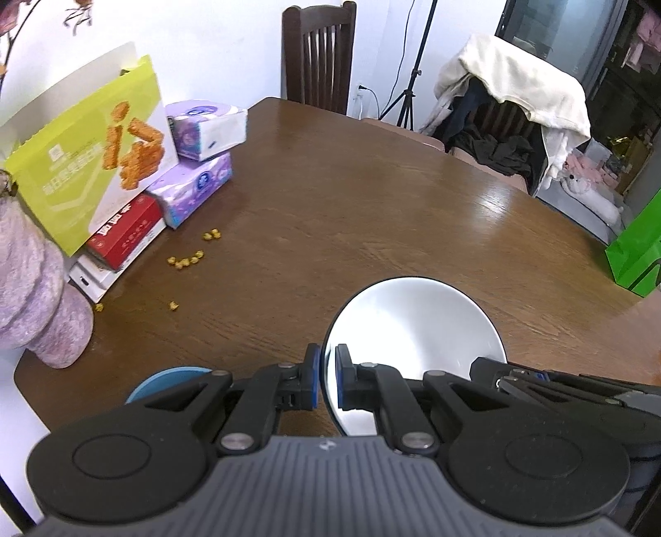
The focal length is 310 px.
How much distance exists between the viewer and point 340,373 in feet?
0.363

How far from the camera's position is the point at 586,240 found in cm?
55.9

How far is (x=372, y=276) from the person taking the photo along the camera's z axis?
414mm

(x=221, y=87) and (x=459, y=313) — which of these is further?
(x=221, y=87)

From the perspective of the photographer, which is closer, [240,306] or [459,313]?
[459,313]

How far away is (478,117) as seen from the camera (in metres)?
1.107

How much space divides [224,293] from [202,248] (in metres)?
0.082

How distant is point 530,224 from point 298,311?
50.8 cm

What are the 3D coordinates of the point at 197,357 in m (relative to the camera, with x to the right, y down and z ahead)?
(-0.152, 0.095, 0.323)

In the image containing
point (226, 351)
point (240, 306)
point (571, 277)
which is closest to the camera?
point (226, 351)

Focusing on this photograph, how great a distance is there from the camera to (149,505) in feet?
0.114

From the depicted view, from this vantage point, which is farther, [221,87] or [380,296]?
[221,87]

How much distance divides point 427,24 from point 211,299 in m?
1.578

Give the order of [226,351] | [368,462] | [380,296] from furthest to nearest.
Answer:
1. [226,351]
2. [380,296]
3. [368,462]

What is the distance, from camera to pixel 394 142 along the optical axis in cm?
61.4

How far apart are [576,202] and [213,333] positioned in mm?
3026

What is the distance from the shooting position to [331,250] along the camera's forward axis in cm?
42.9

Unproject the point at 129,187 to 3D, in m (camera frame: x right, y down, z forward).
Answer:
(-0.268, -0.117, 0.339)

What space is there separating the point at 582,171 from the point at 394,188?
10.286 ft

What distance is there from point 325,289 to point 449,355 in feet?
0.721

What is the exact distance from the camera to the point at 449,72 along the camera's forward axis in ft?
3.253

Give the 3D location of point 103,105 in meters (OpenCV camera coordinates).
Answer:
(-0.250, -0.186, 0.233)

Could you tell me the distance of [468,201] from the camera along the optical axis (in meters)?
0.539
